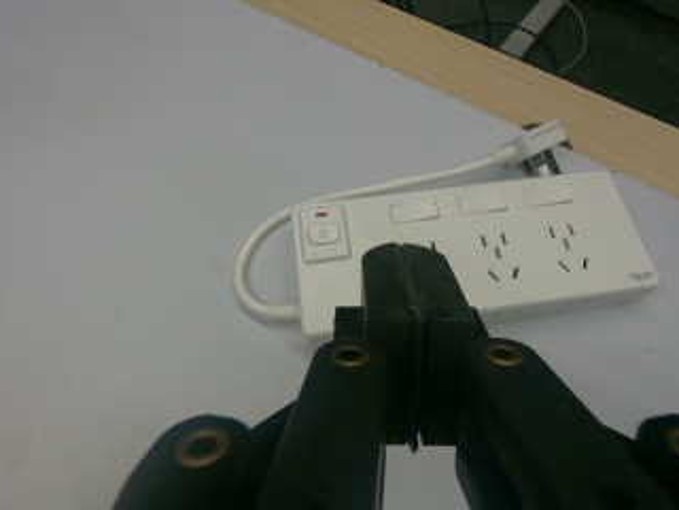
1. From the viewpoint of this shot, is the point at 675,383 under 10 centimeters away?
No
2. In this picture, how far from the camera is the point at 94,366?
Maybe 27.3 centimeters.
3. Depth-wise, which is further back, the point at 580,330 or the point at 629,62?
the point at 629,62
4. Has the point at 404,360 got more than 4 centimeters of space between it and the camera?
Yes
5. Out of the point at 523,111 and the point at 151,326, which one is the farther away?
I think the point at 523,111.
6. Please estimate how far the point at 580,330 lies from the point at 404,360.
The distance is about 24.0 centimeters.
